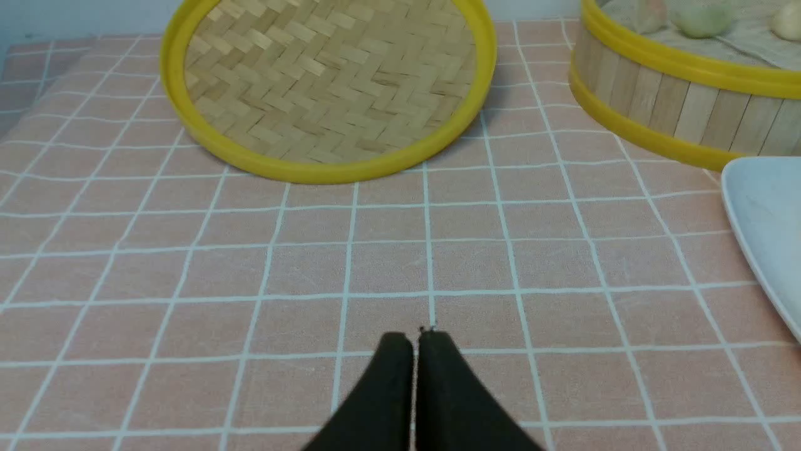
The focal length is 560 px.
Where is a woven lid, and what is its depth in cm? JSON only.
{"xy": [325, 88], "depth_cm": 46.0}
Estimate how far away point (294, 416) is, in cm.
26.1
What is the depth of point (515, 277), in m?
0.321
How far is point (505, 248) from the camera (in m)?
0.338
